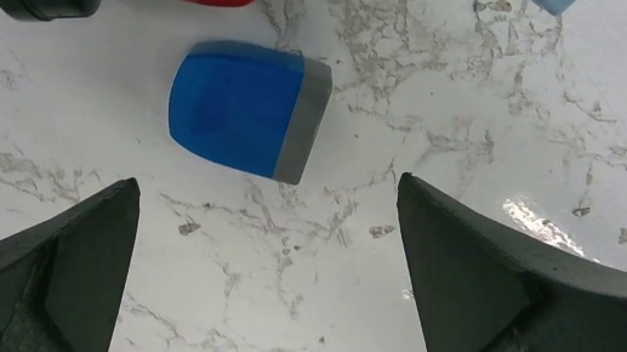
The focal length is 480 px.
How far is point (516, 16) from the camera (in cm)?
16.2
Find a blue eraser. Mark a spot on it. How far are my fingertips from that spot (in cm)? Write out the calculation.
Where the fingertips would meet: pixel (267, 187), depth ≈ 14.9 cm
Blue eraser: pixel (248, 102), depth ≈ 16.0 cm
Forward = object depth - fingertip depth = 16.0 - 14.9 = 1.1 cm
Right of the fingertips ≈ -0.7 cm
Down from the fingertips ≈ -2.7 cm
Distance = √(forward² + right² + down²) = √(1.1² + (-0.7)² + (-2.7)²) = 3.0 cm
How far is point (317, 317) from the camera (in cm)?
23.5
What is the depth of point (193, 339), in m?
0.248
